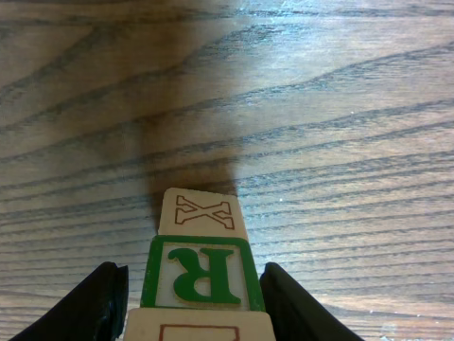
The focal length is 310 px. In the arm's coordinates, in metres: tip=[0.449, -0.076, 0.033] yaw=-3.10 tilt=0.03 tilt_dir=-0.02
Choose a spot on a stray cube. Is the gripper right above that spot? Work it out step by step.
Stray cube: at (200, 213)
Spot straight below the gripper: (184, 213)
Error right in the picture ≈ 0.005 m
Error up in the picture ≈ 0.012 m
Picture right, in the arm's axes = (cos(yaw), sin(yaw)) = (cos(-3.10), sin(-3.10)) = (-0.999, -0.042)
Picture up, in the arm's axes = (-sin(yaw), cos(yaw)) = (0.042, -0.999)
Move = error right × picture right + error up × picture up = 0.005 × (-0.999, -0.042) + 0.012 × (0.042, -0.999) = (-0.004, -0.012) m
Target = tip + move = (0.449, -0.076) + (-0.004, -0.012) = (0.445, -0.088) m
Length of the move = √((-0.004)² + (-0.012)²) = 0.013 m
Lined up (within 0.02 m)? 0.013 < 0.02, so yes
